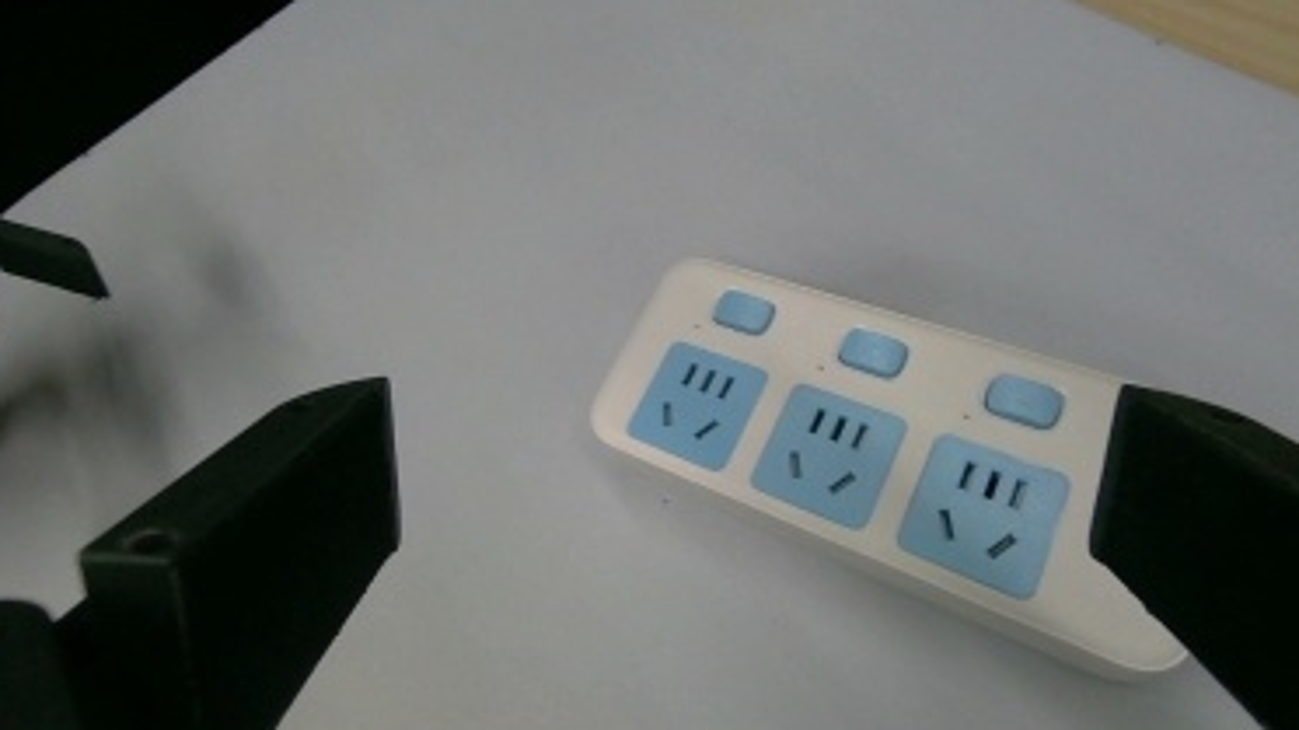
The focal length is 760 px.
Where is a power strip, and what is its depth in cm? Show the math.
Location: (871, 455)
Endpoints: (872, 569), (975, 340)
Size in the image = √((975 − 872)² + (569 − 340)²) = 251 px
Physical size ≈ 7.0 cm
Distance from the camera = focal length × physical size ÷ size in the image = 760 × 7.0 ÷ 251 = 21.2 cm
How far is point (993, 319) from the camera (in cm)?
24.2
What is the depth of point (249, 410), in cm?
31.9
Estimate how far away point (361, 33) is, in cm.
42.2
